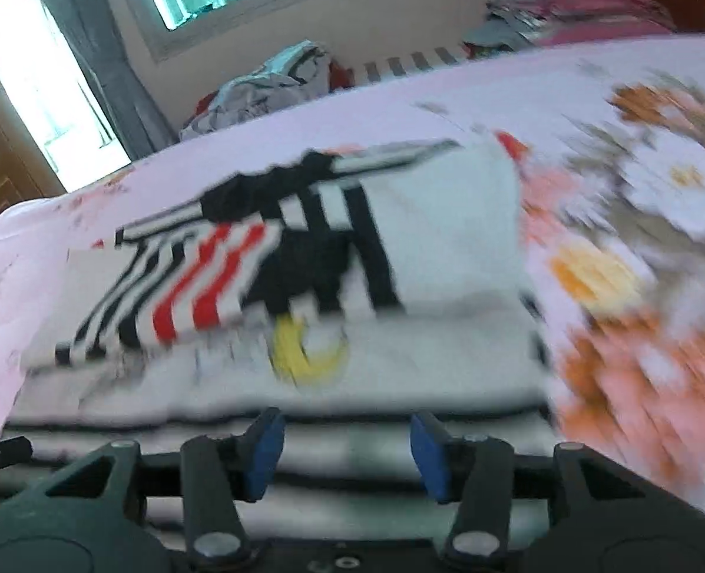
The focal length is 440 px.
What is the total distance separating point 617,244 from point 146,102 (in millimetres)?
2106

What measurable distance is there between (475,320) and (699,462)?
14.4 centimetres

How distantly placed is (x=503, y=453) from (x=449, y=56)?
5.858 ft

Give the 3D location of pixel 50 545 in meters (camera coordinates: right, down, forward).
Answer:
(-0.045, 0.037, 0.045)

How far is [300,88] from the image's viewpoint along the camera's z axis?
139.6 cm

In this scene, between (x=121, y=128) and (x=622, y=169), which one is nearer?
(x=622, y=169)

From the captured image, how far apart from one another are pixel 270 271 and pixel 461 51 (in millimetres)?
1629

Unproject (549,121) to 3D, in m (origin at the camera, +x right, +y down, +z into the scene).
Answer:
(0.199, -0.171, 0.392)

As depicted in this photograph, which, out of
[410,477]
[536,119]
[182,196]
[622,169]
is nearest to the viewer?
[410,477]

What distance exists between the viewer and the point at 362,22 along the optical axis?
64.54 inches

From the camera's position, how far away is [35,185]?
6.881 feet

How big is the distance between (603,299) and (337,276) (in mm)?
173

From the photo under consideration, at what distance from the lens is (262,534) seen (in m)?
0.179

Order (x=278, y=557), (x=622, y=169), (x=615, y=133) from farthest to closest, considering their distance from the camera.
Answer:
1. (x=615, y=133)
2. (x=622, y=169)
3. (x=278, y=557)

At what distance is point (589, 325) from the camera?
0.713 ft

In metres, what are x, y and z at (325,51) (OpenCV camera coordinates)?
(-0.098, -0.882, 1.473)

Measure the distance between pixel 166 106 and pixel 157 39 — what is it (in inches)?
13.61

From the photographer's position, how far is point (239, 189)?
45.3 centimetres

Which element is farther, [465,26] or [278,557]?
[465,26]

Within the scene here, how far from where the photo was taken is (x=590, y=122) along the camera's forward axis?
37.0cm

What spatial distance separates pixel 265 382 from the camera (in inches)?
9.89

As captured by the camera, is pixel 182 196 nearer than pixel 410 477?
No

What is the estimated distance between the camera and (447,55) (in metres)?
1.555
